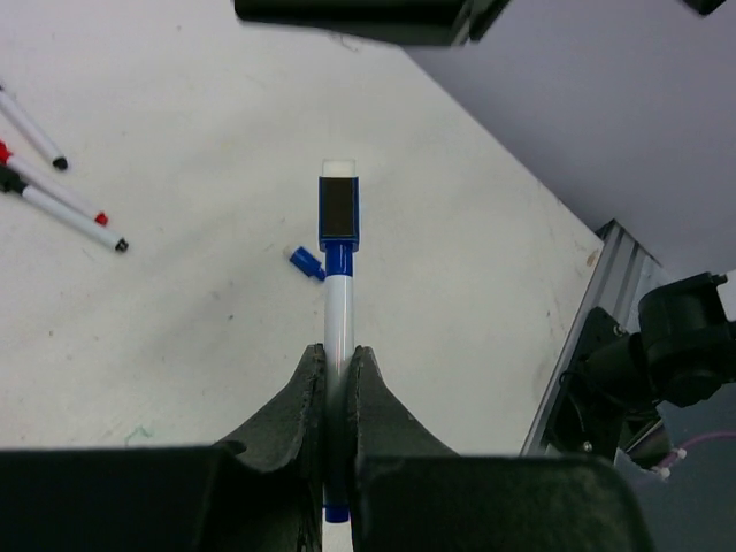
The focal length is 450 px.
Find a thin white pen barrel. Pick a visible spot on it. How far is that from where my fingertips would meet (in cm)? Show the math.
Where the fingertips would meet: at (350, 353), depth ≈ 14.8 cm
Thin white pen barrel: at (35, 196), depth ≈ 29.5 cm
Forward = object depth - fingertip depth = 29.5 - 14.8 = 14.7 cm
Right of the fingertips ≈ -21.9 cm
Down from the fingertips ≈ -8.0 cm
Distance = sqrt(forward^2 + right^2 + down^2) = sqrt(14.7^2 + (-21.9)^2 + (-8.0)^2) = 27.6 cm
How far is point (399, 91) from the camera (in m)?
0.575
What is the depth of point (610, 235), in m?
0.634
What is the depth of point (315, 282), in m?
0.373
